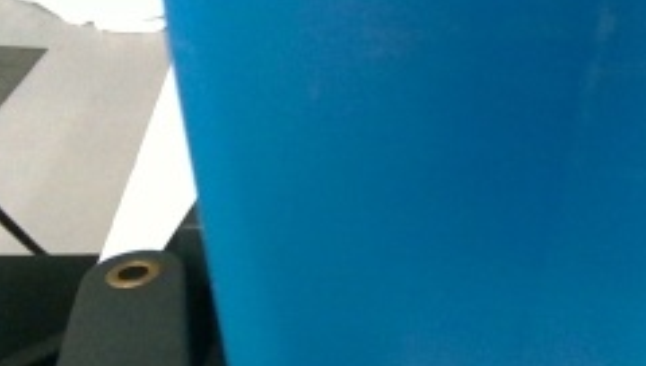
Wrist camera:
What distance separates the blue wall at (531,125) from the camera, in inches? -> 1.7 in
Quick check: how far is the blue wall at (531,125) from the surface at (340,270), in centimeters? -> 2.3 cm
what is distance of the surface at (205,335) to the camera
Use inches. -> 3.3 in
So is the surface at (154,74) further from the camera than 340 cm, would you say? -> no
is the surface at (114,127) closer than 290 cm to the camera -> yes
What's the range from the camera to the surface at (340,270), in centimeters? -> 5.6 cm
